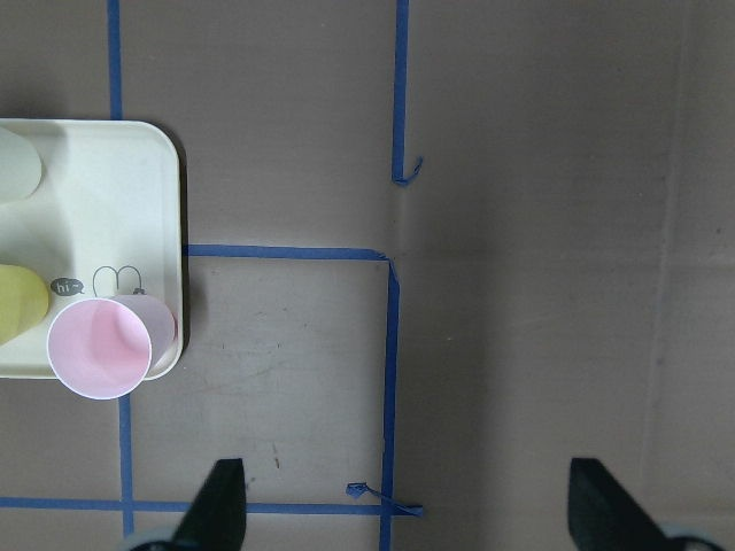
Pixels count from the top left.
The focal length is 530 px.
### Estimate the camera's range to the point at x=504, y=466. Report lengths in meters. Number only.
0.495

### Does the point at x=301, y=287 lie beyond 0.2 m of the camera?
yes

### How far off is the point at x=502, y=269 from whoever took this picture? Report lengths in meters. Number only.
0.471

